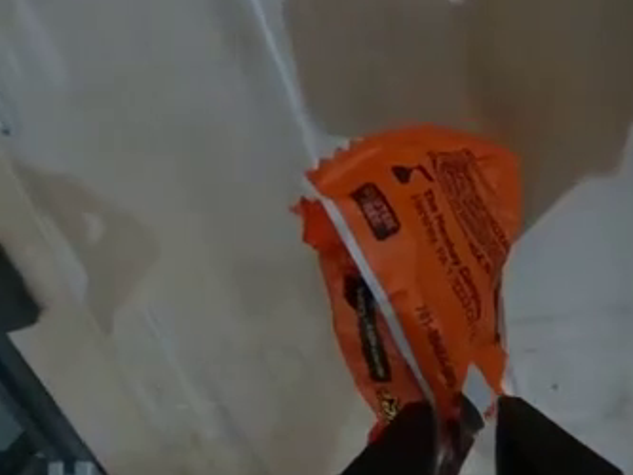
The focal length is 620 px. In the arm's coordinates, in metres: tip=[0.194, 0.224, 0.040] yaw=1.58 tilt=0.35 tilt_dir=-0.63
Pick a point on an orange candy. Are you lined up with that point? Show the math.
Orange candy: at (417, 255)
Spot straight below the gripper: (480, 282)
Offset right in the picture ≈ -0.007 m
Offset up in the picture ≈ 0.032 m
Picture right, in the arm's axes = (cos(yaw), sin(yaw)) = (cos(1.58), sin(1.58)) = (-0.009, 1.000)
Picture up, in the arm's axes = (-sin(yaw), cos(yaw)) = (-1.000, -0.009)
Move = offset right × picture right + offset up × picture up = -0.007 × (-0.009, 1.000) + 0.032 × (-1.000, -0.009) = (-0.032, -0.007) m
Goal = tip + move = (0.194, 0.224) + (-0.032, -0.007) = (0.162, 0.217) m
Distance to move = √((-0.032)² + (-0.007)²) = 0.033 m
Lined up (within 0.02 m)? 0.033 ≥ 0.02, so no
